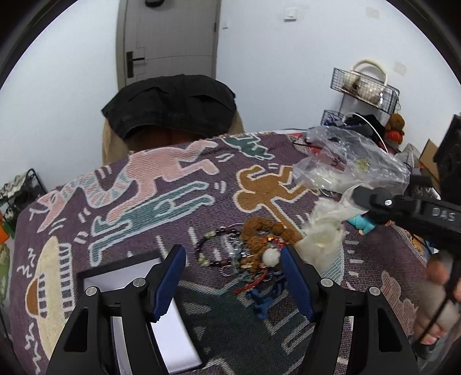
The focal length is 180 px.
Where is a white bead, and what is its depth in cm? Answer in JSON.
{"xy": [271, 256], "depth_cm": 16.4}
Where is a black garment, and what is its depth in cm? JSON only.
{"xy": [173, 107], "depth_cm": 51.1}
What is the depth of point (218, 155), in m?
0.395
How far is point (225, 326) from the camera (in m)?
0.155
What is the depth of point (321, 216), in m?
0.153
